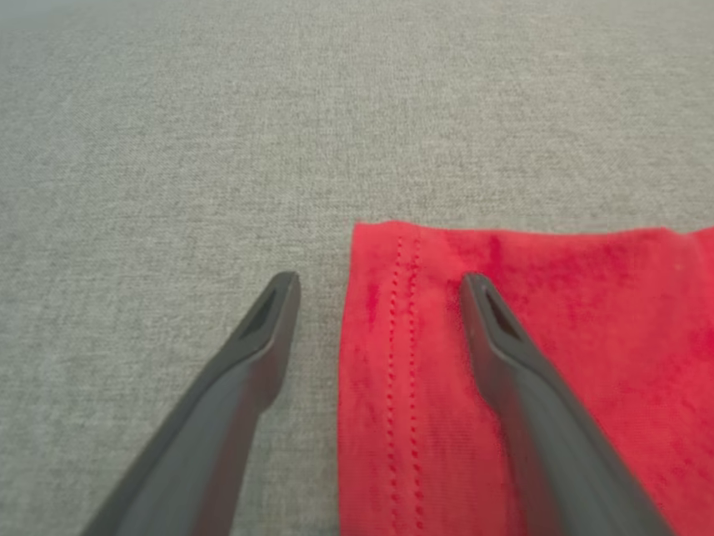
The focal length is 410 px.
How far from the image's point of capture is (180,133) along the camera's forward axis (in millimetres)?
156

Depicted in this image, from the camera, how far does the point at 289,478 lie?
0.298 feet

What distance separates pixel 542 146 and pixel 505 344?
9.5 cm

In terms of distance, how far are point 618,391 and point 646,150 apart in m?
0.097

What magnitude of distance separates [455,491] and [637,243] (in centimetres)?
8.3

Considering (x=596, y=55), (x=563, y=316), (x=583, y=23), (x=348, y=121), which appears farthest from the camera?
(x=583, y=23)

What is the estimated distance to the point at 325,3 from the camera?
0.218 meters

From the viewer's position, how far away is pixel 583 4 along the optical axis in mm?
218

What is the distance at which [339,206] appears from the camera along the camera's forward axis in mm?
132

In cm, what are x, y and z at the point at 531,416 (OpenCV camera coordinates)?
(3.0, 2.6, 6.9)

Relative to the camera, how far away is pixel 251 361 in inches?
3.06

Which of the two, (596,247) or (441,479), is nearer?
(441,479)

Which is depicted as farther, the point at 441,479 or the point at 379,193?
the point at 379,193

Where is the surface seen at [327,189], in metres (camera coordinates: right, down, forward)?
(-0.010, -0.026, 0.136)

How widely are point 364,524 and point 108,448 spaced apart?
0.204 feet

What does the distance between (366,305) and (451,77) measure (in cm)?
11.7

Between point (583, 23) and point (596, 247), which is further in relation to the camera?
point (583, 23)

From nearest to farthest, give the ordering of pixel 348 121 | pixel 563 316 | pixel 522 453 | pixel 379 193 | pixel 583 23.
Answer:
pixel 522 453 < pixel 563 316 < pixel 379 193 < pixel 348 121 < pixel 583 23

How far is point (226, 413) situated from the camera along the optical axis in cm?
6.9

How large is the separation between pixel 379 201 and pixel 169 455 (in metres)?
0.094

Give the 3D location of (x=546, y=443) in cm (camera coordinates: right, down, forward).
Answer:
(3.1, 2.8, 6.5)

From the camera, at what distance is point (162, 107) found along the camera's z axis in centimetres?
16.6

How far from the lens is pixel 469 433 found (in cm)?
9.0
